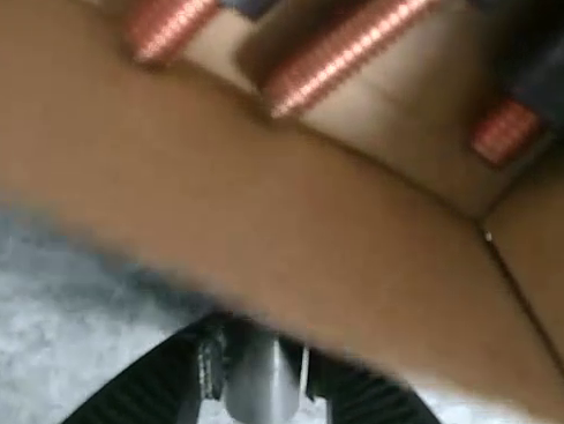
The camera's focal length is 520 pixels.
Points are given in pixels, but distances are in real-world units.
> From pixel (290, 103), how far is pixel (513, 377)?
5.3 cm.
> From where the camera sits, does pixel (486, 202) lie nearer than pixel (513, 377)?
No.
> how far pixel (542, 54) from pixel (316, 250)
4.4 cm.
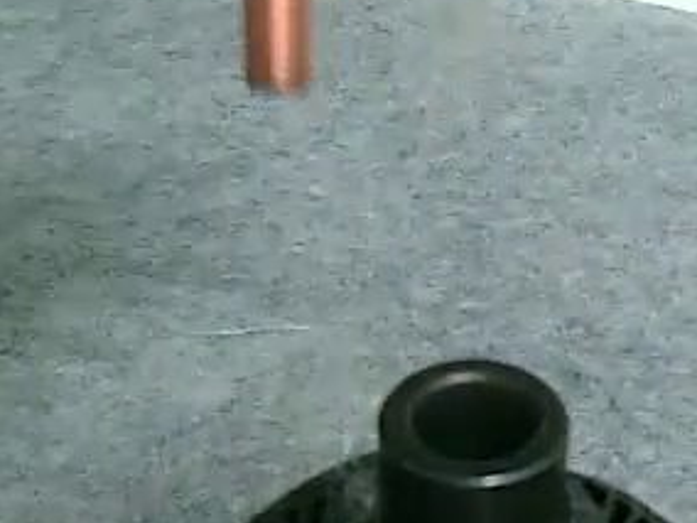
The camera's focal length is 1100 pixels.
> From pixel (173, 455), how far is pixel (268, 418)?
2.3 cm.
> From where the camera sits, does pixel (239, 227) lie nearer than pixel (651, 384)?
No.
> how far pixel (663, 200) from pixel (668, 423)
9.9 cm.
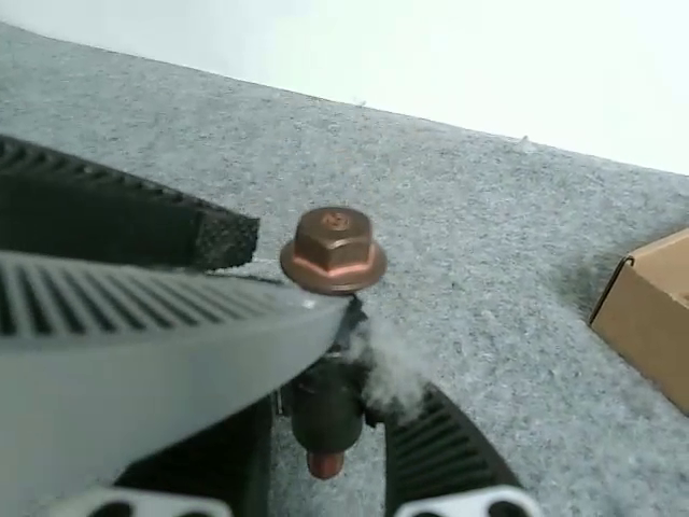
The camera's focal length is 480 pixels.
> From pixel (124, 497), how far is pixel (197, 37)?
51.3 cm.
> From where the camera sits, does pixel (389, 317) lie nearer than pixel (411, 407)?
No.
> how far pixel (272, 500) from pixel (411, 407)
11.7 cm.
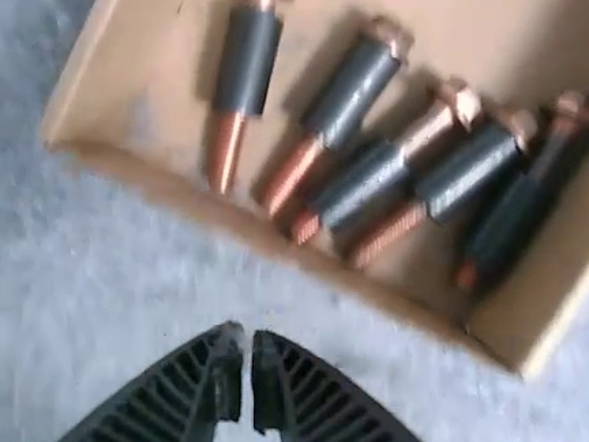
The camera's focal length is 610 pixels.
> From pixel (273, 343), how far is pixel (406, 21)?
13.4 cm.
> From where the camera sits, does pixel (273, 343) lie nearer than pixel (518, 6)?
Yes.
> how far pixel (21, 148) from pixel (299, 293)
11.0 cm.
